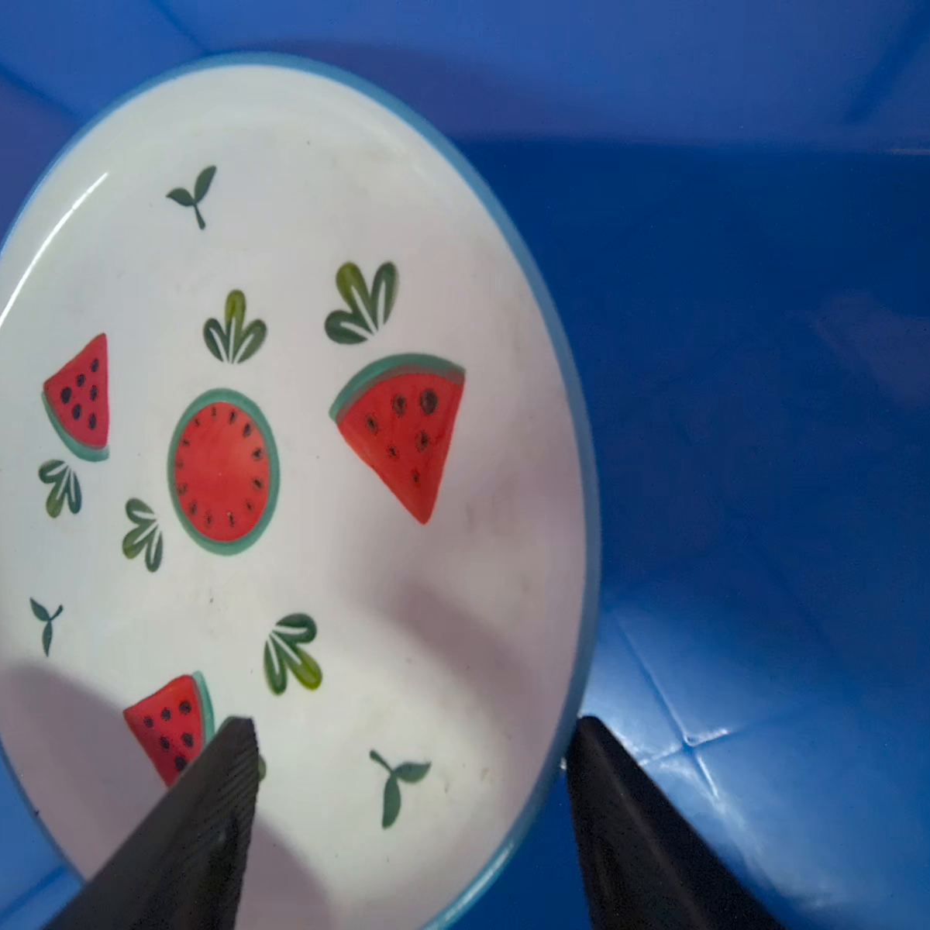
1. How far laterally do the gripper fingers have to travel to be aligned with the blue plastic bin at (836, 208) (millimeters)? Tell me briefly.
Should be 95mm to the right.
2. Find how much the blue plastic bin at (836, 208) is above or below the end effector axis, per the wrist camera. Answer in millimeters. Tell me briefly.
That's 81mm up, gripper frame.
